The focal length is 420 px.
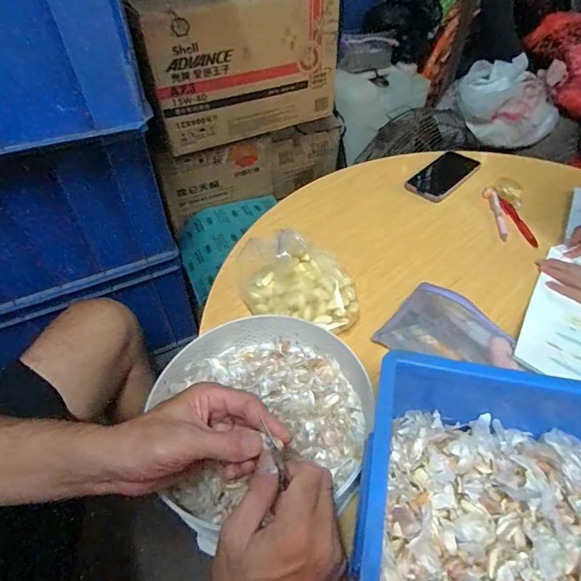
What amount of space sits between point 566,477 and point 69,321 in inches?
25.37

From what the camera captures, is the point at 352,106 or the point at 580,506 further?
the point at 352,106

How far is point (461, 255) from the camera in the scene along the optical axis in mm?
669

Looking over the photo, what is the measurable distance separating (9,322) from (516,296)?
941 millimetres

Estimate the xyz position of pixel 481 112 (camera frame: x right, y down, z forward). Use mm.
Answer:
(554, -516, 1193)

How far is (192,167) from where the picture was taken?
0.918 metres

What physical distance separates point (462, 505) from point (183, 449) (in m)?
0.278

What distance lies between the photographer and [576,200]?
762 mm

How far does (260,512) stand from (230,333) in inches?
10.13

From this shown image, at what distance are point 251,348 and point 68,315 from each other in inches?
10.96

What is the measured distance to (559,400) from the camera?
1.262ft

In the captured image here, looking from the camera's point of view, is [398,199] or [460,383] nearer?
[460,383]

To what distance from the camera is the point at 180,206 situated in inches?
38.66

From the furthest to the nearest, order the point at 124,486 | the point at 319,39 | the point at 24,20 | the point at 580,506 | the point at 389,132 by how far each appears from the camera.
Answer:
the point at 389,132, the point at 319,39, the point at 24,20, the point at 580,506, the point at 124,486

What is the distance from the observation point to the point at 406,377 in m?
0.402

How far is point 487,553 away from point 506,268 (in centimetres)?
42.4

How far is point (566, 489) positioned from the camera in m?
0.404

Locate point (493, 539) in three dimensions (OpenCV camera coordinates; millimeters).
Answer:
(190, 232, 377)

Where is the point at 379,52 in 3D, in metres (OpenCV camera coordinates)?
(0.283, -0.752, 1.318)

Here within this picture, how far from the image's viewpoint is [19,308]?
2.835 ft

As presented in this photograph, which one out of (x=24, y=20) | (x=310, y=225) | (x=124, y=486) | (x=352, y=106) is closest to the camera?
(x=124, y=486)

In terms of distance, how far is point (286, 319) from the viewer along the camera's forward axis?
0.522m

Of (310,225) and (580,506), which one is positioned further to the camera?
(310,225)
